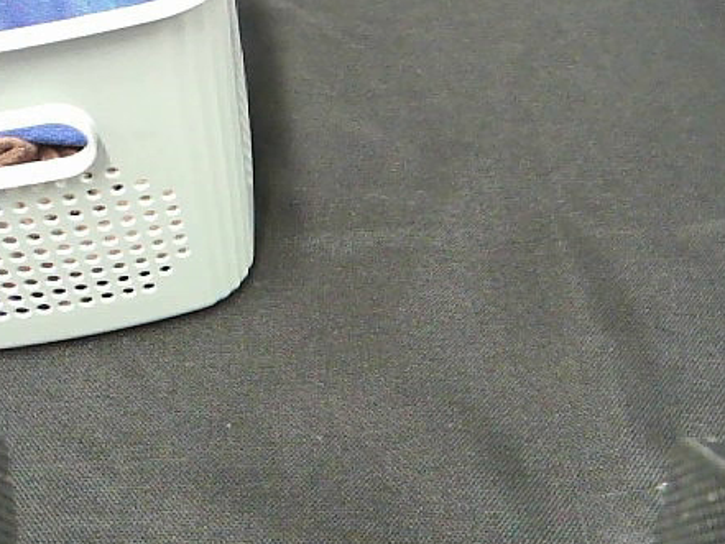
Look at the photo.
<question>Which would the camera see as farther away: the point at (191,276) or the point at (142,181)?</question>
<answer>the point at (191,276)</answer>
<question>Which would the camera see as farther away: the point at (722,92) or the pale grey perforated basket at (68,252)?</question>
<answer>the point at (722,92)</answer>
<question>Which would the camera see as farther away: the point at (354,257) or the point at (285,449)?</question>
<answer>the point at (354,257)</answer>
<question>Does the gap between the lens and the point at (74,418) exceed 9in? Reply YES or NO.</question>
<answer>YES</answer>
